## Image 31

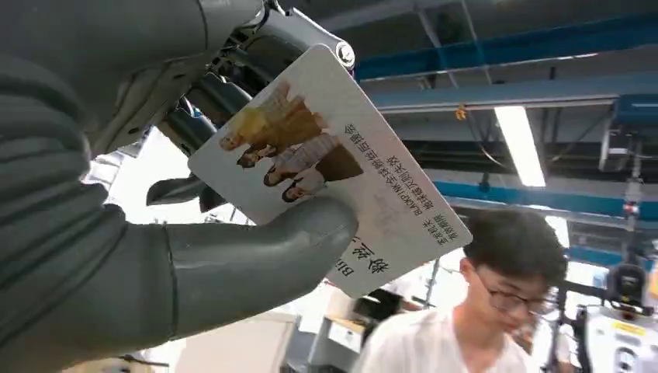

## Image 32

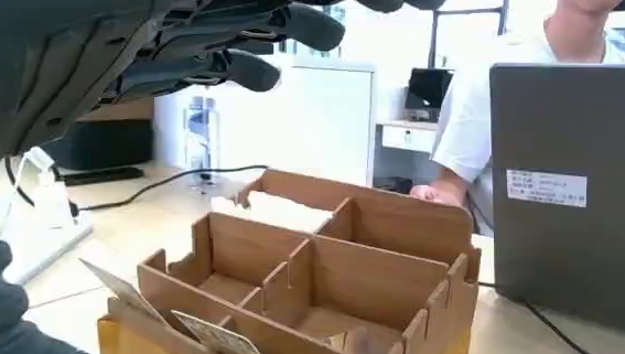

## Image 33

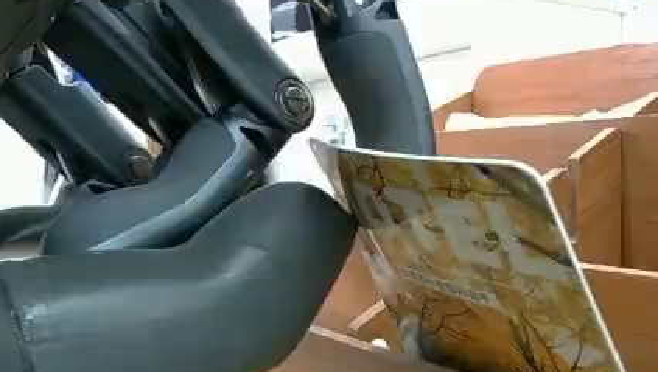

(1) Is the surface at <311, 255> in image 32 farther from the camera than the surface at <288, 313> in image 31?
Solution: No.
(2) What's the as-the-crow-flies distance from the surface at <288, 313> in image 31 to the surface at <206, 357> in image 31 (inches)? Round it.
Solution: 6 inches.
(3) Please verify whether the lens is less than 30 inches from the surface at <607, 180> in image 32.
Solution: Yes.
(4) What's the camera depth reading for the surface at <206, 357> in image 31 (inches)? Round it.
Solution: 19 inches.
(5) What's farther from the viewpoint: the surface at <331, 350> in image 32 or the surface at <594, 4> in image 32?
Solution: The surface at <594, 4> in image 32.
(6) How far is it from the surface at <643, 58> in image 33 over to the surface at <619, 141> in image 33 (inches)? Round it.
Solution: 2 inches.
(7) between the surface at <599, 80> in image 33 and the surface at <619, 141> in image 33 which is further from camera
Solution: The surface at <599, 80> in image 33.
